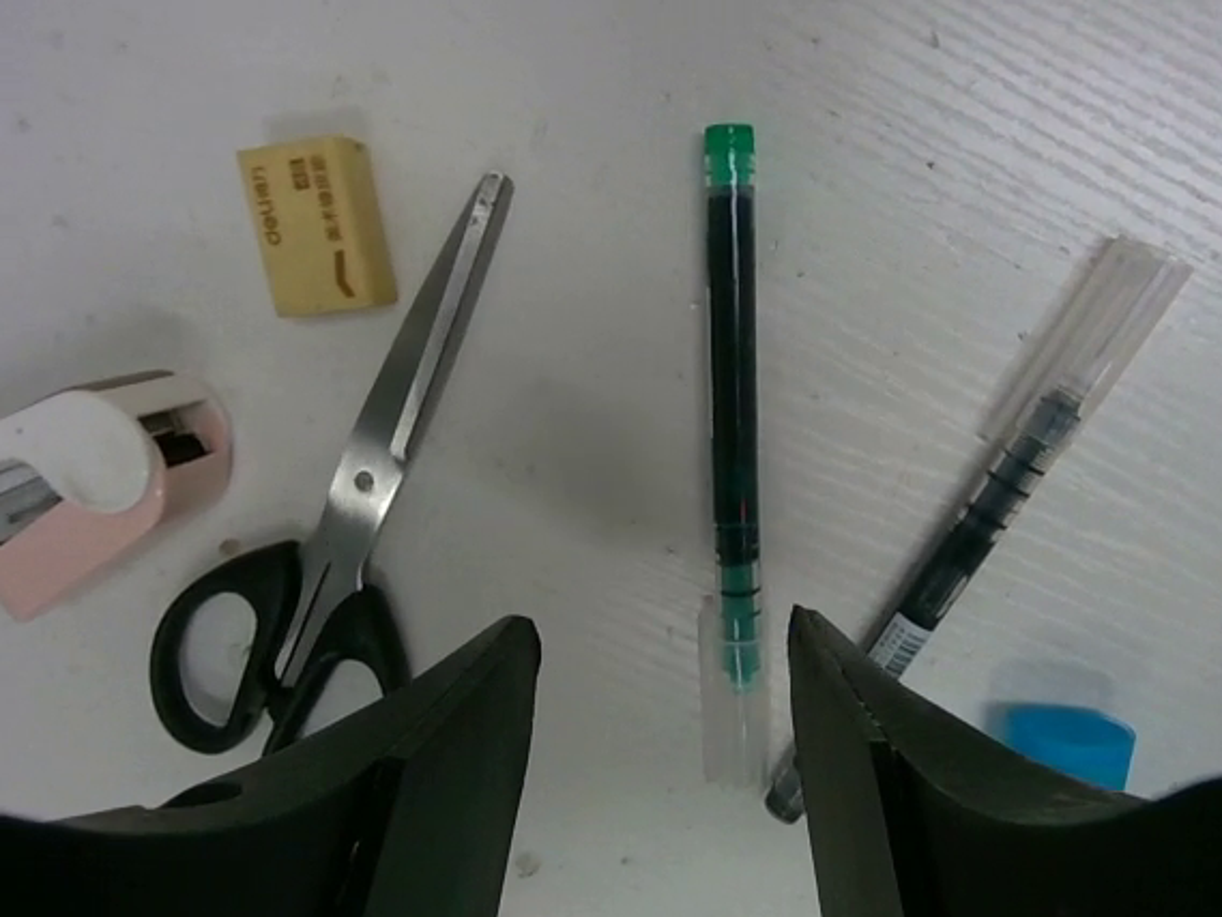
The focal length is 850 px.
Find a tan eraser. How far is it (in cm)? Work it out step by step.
Position in the image: (316, 226)
Endpoints: (300, 140), (335, 313)
Size in the image = sqrt((335 - 300)**2 + (313 - 140)**2) = 177 px
True size ~ 3.2 cm
Distance = focal length * true size / size in the image = 850 * 3.2 / 177 = 15.4 cm
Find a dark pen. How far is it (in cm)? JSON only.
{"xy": [1010, 492], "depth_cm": 16.9}
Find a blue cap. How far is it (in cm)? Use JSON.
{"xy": [1062, 735], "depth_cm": 17.7}
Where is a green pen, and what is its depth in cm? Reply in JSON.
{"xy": [733, 389], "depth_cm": 17.0}
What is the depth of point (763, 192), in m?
0.163
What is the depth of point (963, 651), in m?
0.186
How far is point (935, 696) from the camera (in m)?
0.190
